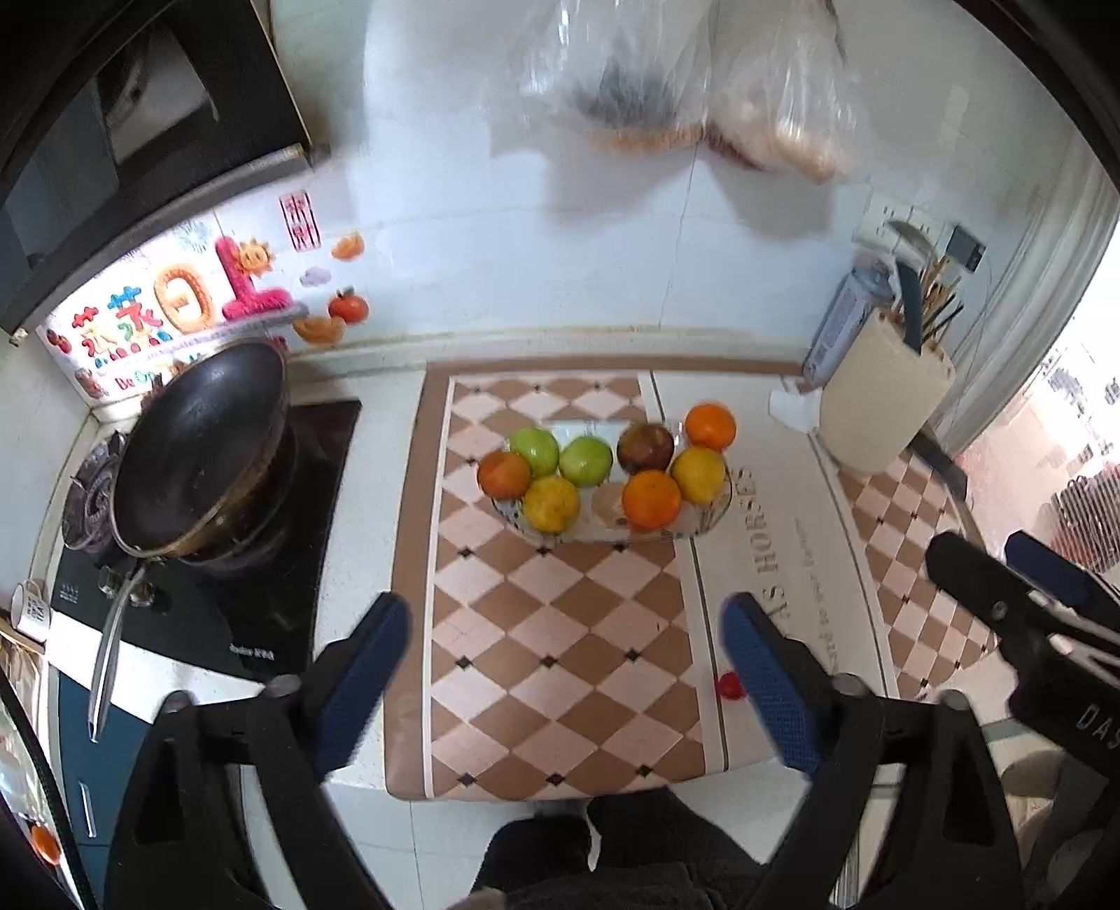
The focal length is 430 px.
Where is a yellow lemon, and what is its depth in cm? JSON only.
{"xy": [698, 469], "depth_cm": 44.3}
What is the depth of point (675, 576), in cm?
44.3
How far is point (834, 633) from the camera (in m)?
0.400
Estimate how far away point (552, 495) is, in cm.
42.6
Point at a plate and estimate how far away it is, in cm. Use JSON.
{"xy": [600, 523], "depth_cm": 46.6}
